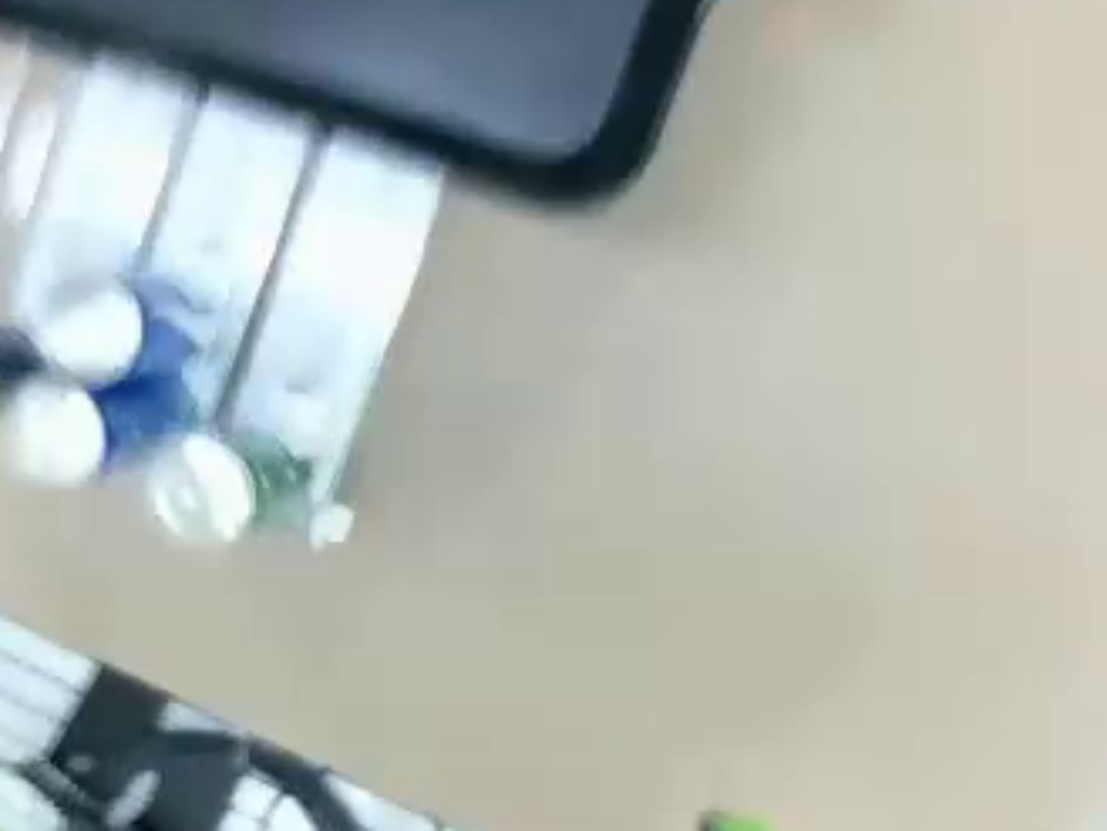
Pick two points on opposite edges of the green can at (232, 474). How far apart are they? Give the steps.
True span ≈ 4.8 cm
Edge pixels: (232, 435), (232, 543)
Span in pixels = 543 - 435 = 108 px
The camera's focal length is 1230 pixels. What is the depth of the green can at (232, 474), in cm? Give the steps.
Distance from the camera = focal length × true span / span in pixels = 1230 × 4.8 / 108 = 54.7 cm
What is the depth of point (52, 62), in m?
0.670
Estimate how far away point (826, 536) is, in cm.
62.6
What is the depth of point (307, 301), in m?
0.655
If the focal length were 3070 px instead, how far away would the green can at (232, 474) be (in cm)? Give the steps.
Distance from the camera = focal length × true span / span in pixels = 3070 × 4.8 / 108 = 136.4 cm
